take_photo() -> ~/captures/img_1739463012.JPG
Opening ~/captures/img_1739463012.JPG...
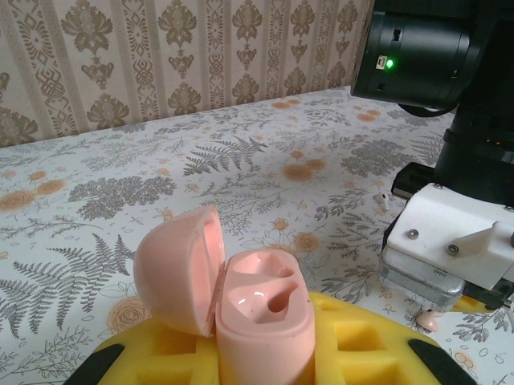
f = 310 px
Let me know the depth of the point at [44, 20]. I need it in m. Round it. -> About 0.43m.
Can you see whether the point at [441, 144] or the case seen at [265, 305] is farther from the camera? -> The point at [441, 144].
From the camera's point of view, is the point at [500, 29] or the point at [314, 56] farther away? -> The point at [314, 56].
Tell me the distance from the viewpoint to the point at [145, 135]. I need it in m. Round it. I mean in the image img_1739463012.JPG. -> About 0.53m.
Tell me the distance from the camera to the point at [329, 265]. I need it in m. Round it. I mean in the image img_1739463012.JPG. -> About 0.33m.
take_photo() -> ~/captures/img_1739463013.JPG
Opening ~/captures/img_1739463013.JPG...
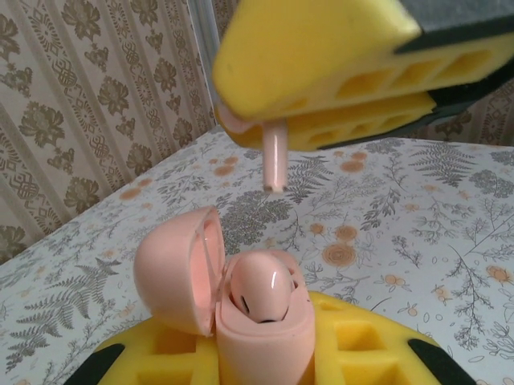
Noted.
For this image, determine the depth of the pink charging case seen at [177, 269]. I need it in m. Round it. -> About 0.06m.
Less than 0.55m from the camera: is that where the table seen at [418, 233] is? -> Yes.
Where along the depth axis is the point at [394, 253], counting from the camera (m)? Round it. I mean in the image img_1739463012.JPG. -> About 0.17m.
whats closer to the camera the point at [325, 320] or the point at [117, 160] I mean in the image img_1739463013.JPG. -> The point at [325, 320].
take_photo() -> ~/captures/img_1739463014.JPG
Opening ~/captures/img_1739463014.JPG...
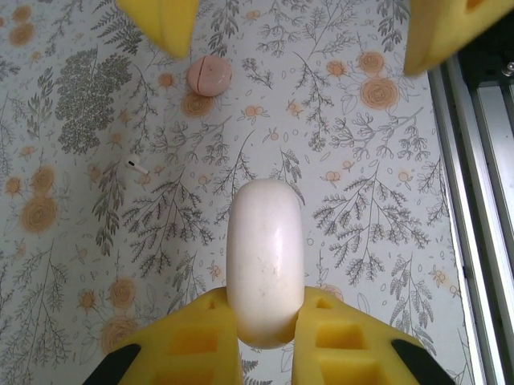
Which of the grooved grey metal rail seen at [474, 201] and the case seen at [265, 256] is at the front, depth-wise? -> The case.
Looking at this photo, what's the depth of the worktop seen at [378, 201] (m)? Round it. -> About 0.30m.
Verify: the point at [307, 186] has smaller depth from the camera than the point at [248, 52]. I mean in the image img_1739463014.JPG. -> Yes.
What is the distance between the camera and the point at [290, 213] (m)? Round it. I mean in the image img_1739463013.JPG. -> About 0.46m.
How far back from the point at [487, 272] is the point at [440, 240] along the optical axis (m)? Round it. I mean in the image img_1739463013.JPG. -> About 0.05m.
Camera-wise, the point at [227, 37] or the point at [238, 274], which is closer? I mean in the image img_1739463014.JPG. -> The point at [238, 274].
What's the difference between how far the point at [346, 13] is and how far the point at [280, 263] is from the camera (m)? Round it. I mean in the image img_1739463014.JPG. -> About 0.29m.
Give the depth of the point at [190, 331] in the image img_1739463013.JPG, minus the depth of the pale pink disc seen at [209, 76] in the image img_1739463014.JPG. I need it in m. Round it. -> -0.29m.
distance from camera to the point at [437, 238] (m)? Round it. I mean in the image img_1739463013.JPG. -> About 0.38m.
